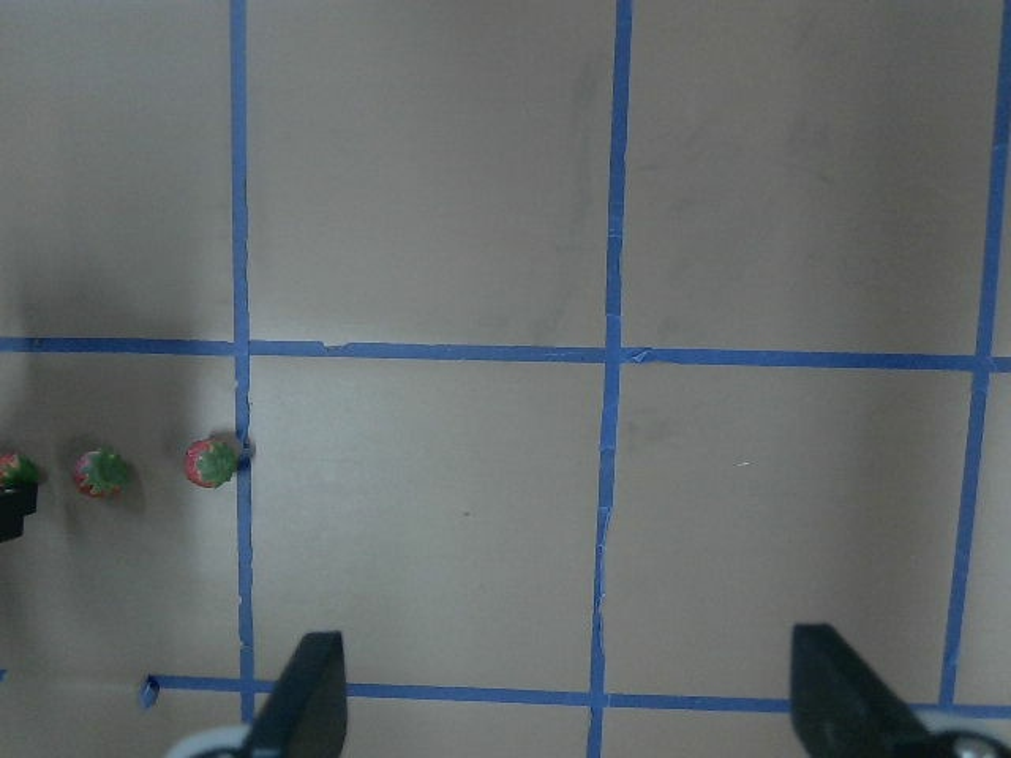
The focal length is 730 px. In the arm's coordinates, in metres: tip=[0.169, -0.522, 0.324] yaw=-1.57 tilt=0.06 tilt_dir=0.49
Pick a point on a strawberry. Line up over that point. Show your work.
Strawberry: pixel (212, 461)
Going straight down, the gripper lands at: (545, 443)
Error right in the picture ≈ -0.210 m
Error up in the picture ≈ -0.003 m
Picture right, in the arm's axes = (cos(yaw), sin(yaw)) = (cos(-1.57), sin(-1.57)) = (0.001, -1.000)
Picture up, in the arm's axes = (-sin(yaw), cos(yaw)) = (1.000, 0.001)
Move = error right * picture right + error up * picture up = -0.210 * (0.001, -1.000) + (-0.003) * (1.000, 0.001) = (-0.003, 0.210) m
Goal = tip + move = (0.169, -0.522) + (-0.003, 0.210) = (0.166, -0.312) m
Length of the move = sqrt((-0.003)^2 + 0.210^2) = 0.210 m
Lined up already (within 0.02 m)? 0.210 >= 0.02, so no
